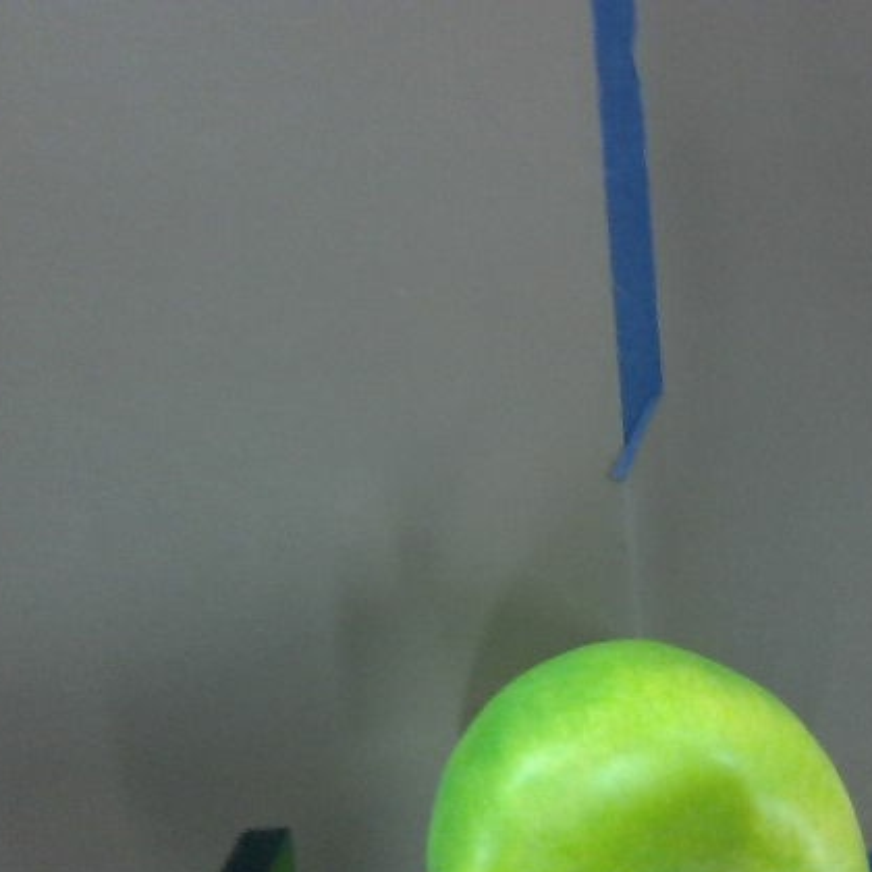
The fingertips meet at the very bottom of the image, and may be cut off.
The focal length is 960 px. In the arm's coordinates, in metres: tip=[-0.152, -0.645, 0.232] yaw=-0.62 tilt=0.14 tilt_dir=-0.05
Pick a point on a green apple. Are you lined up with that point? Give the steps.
Green apple: at (646, 831)
Going straight down, the gripper lands at: (580, 847)
Error right in the picture ≈ 0.010 m
Error up in the picture ≈ 0.006 m
Picture right, in the arm's axes = (cos(yaw), sin(yaw)) = (cos(-0.62), sin(-0.62)) = (0.814, -0.581)
Picture up, in the arm's axes = (-sin(yaw), cos(yaw)) = (0.581, 0.814)
Move = error right × picture right + error up × picture up = 0.010 × (0.814, -0.581) + 0.006 × (0.581, 0.814) = (0.012, -0.001) m
Goal = tip + move = (-0.152, -0.645) + (0.012, -0.001) = (-0.140, -0.646) m
Distance to move = √(0.012² + (-0.001)²) = 0.012 m
Lined up (within 0.02 m)? 0.012 < 0.02, so yes
